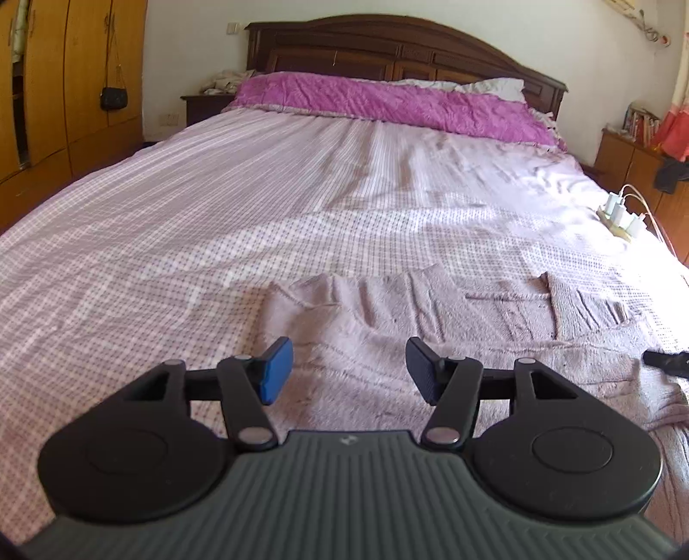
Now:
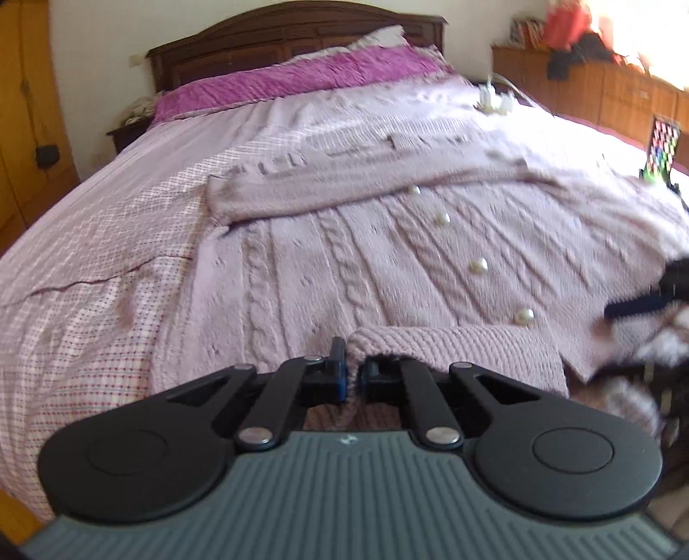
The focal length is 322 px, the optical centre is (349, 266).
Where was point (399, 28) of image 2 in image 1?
[521, 83]
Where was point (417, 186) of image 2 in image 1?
hidden
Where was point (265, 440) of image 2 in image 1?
on the gripper
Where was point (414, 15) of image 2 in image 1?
[539, 73]
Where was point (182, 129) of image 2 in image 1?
[261, 127]
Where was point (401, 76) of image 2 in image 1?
[514, 140]
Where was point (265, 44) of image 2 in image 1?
[376, 55]
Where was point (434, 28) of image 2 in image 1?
[554, 93]
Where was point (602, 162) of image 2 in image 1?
out of view
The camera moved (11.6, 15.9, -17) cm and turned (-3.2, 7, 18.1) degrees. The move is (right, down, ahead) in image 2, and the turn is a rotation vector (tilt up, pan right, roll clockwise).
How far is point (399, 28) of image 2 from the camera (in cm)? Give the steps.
Match in image 1: (521, 83)
Lens distortion: too large to triangulate
Depth by eye ≈ 178.6 cm
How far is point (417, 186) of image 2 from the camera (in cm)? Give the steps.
Match in image 1: hidden, so can't triangulate
Depth by eye ≈ 35.9 cm
